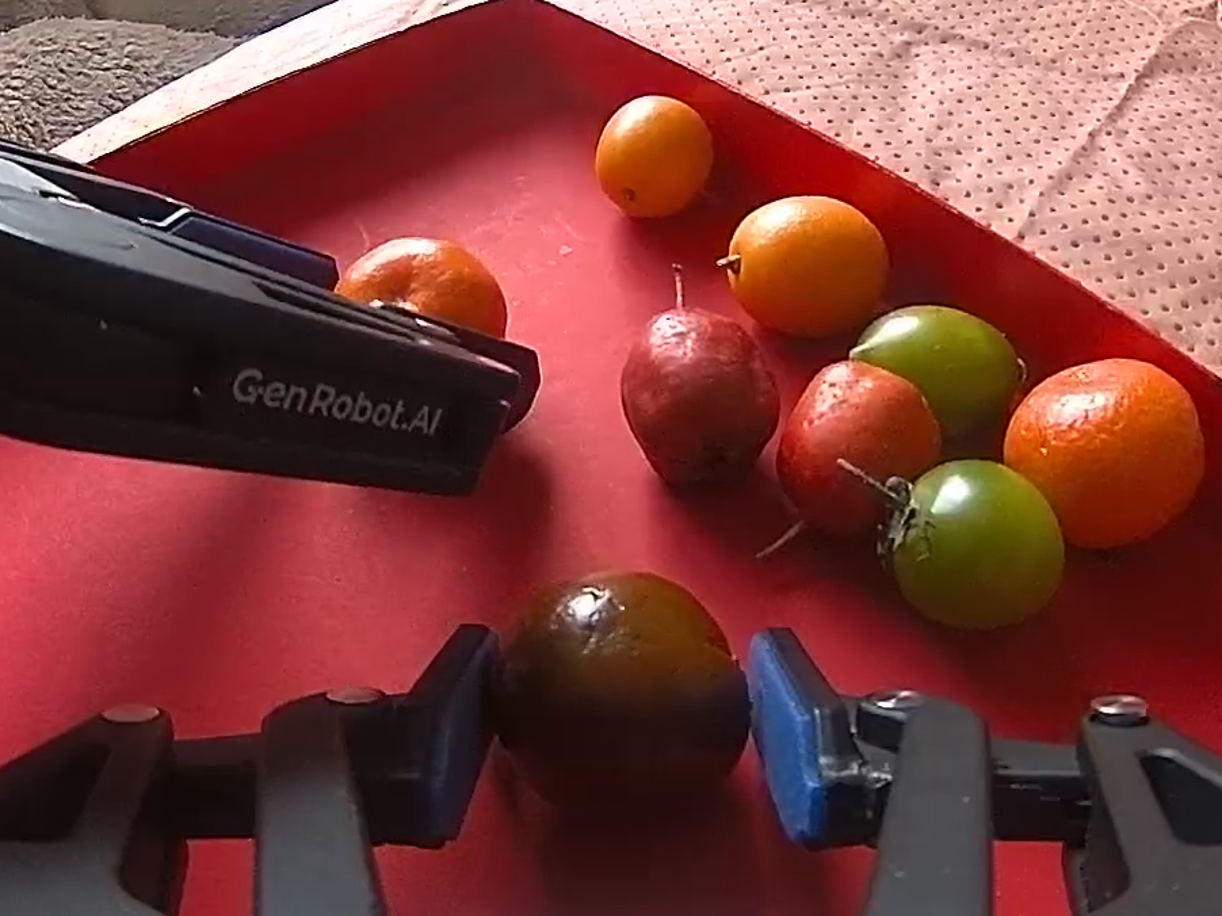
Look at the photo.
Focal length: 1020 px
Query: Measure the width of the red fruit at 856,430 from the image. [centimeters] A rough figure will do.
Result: About 3 centimeters.
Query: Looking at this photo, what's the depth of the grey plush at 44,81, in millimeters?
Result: About 657 millimeters.
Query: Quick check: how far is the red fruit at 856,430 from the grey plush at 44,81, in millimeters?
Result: About 728 millimeters.
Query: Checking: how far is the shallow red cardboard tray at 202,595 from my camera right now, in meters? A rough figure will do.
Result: About 0.19 meters.
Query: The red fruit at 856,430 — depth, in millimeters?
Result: About 184 millimeters.
